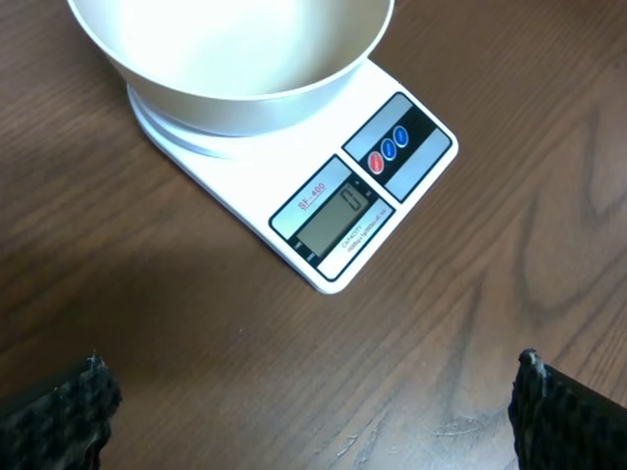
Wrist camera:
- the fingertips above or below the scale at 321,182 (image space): Below.
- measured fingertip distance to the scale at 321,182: 19 centimeters.
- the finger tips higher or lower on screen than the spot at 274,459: Higher.
